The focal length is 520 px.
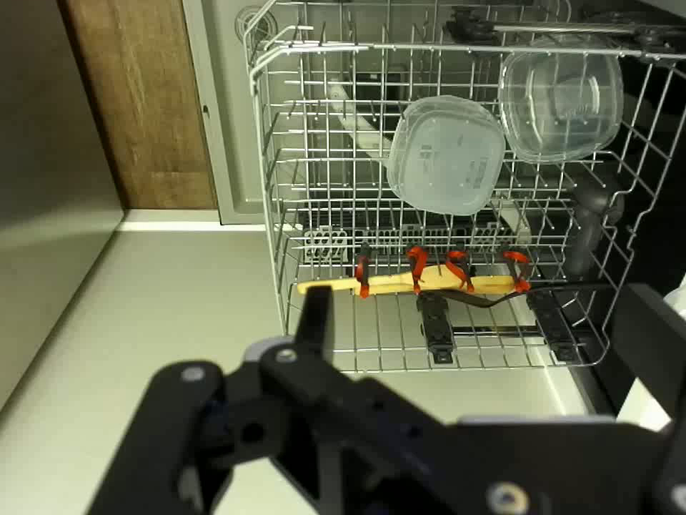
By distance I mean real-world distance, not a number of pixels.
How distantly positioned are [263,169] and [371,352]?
40.2 centimetres

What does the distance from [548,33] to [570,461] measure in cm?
65.6

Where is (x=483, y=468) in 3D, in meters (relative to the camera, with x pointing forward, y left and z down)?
(0.073, -0.020, 0.030)

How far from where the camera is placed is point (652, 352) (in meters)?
0.133

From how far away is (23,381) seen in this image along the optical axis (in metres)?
1.012

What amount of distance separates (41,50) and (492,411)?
1.140 m

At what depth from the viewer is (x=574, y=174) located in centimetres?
82.6

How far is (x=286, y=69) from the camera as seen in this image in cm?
78.5

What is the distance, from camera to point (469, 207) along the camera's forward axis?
750 millimetres

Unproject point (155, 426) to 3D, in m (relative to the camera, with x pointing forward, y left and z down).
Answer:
(0.095, 0.033, 0.030)

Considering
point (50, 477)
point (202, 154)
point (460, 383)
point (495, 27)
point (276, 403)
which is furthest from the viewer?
point (202, 154)

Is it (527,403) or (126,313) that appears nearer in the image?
(527,403)

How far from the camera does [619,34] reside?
24.60 inches

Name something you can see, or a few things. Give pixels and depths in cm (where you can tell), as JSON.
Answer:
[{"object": "rack", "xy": [349, 47]}, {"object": "yellow strip", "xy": [438, 277], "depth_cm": 91.2}, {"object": "clear tub", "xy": [563, 104]}, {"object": "bowl", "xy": [449, 157], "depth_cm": 71.1}]

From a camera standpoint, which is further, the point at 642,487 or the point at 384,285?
the point at 384,285

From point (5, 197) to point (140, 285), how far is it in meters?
0.348

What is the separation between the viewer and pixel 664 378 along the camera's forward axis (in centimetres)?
12.8

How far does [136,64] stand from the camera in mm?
1324
